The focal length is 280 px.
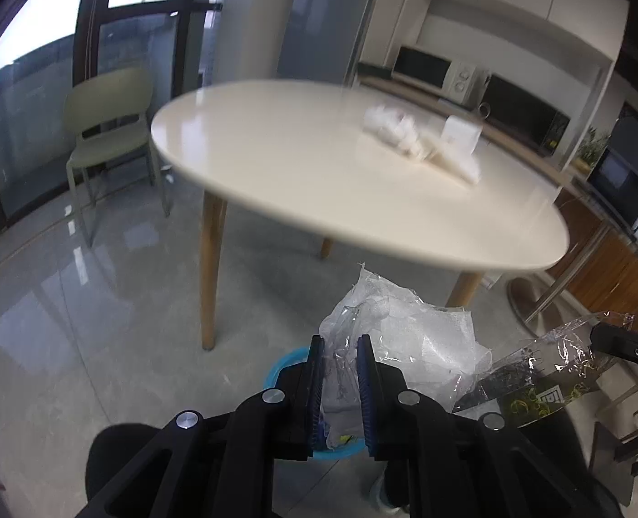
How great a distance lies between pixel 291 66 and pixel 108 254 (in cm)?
139.7

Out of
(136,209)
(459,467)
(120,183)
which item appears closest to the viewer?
(459,467)

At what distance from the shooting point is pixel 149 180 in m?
1.48

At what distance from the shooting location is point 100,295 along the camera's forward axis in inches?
34.04

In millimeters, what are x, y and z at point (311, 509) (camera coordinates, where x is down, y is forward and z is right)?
(658, 518, -35)

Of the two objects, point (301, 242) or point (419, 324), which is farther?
point (301, 242)

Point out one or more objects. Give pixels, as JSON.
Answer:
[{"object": "clear wrapper", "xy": [545, 378]}, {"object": "crumpled clear bag", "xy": [409, 337]}]

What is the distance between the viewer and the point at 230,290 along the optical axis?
3.341 feet

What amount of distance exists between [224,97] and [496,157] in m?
0.61

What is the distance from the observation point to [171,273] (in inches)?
40.27

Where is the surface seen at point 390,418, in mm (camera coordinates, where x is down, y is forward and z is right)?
(47, 70, 20)

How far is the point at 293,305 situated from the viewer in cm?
102.1

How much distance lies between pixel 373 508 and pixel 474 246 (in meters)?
0.77

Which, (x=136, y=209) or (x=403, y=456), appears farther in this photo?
(x=136, y=209)

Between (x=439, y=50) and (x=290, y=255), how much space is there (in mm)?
1598

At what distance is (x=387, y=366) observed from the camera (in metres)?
0.10

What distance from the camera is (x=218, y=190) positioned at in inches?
7.86

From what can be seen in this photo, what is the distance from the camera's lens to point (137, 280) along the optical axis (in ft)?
3.15
